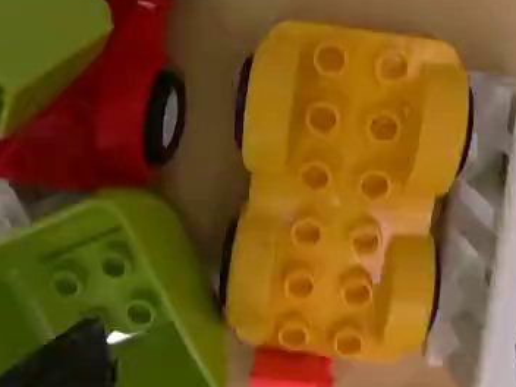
Compared with the fingertips, the white block near column 499, row 229 sits off to the side by 1.8 inches right.
Seen from the wrist camera, the red block near column 290, row 383 is offset from the fingertips by 0.3 inches left.
Right now, the light-green studded plastic brick near column 3, row 27 is 3.7 inches from the gripper tips.
From the hand camera's perspective, the red block near column 290, row 383 is offset from the gripper centerline by 2.4 inches down.
Depth-wise, along the approach, the red block near column 290, row 383 lies in front of the fingers by 1.7 inches.
